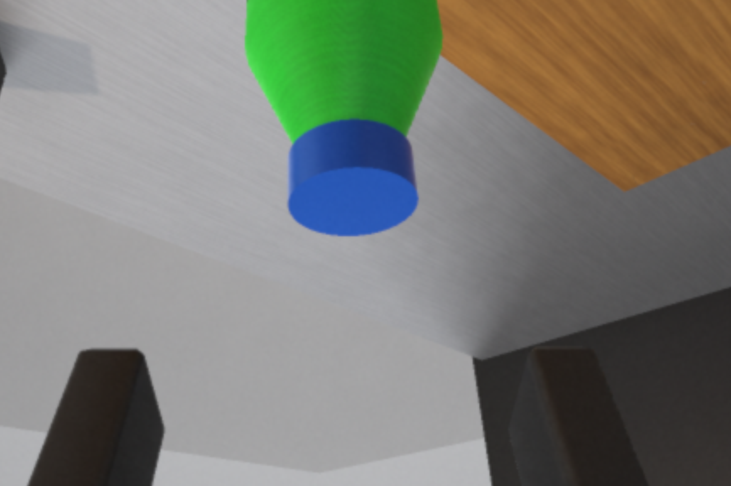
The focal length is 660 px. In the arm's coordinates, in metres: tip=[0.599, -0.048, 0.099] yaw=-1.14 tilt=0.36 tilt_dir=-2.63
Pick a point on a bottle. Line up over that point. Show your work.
Bottle: pixel (343, 49)
Where the gripper would land: (322, 7)
Error right in the picture ≈ 0.005 m
Error up in the picture ≈ -0.004 m
Picture right, in the arm's axes = (cos(yaw), sin(yaw)) = (cos(-1.14), sin(-1.14)) = (0.418, -0.909)
Picture up, in the arm's axes = (-sin(yaw), cos(yaw)) = (0.909, 0.418)
Move = error right * picture right + error up * picture up = 0.005 * (0.418, -0.909) + (-0.004) * (0.909, 0.418) = (-0.002, -0.006) m
New position = tip + move = (0.599, -0.048) + (-0.002, -0.006) = (0.597, -0.054) m
Length of the move = sqrt((-0.002)^2 + (-0.006)^2) = 0.006 m
Already lined up (within 0.02 m)? 0.006 < 0.02, so yes
